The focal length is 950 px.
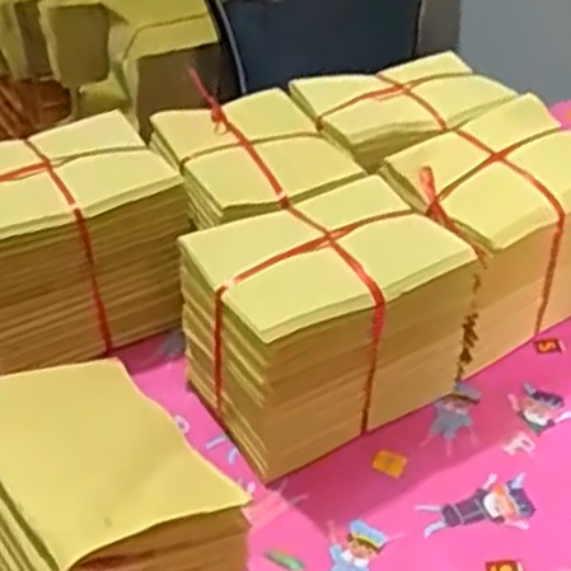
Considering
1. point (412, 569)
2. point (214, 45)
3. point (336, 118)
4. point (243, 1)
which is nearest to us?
point (412, 569)

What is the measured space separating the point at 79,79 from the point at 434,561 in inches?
55.49

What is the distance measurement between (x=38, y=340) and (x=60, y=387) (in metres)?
0.13

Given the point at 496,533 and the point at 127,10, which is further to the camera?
the point at 127,10

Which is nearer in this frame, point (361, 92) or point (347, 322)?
point (347, 322)

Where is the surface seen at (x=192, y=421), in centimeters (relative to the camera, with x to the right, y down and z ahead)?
(-6.8, 10.1, 70.9)

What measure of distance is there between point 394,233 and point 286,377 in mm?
135

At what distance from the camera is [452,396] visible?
27.22 inches

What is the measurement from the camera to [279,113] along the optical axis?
785mm

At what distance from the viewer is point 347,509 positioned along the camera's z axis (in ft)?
2.02

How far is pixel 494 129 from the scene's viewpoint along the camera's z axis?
28.78 inches

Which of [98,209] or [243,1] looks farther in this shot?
[243,1]

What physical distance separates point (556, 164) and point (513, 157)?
32 millimetres

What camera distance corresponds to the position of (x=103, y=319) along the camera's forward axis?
2.352 ft

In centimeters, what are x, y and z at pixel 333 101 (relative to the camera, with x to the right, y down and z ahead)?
(4.0, -15.2, 78.1)

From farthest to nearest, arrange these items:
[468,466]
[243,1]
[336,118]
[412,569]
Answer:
[243,1] → [336,118] → [468,466] → [412,569]

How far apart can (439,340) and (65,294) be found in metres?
0.27

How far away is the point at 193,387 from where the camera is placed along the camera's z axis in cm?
71.3

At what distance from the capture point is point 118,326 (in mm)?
726

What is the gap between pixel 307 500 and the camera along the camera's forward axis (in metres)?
0.62

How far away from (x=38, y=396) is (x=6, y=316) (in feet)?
0.41

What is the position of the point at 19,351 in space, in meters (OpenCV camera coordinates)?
(-0.194, 0.048, 0.706)

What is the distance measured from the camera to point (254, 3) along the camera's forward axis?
4.523 ft
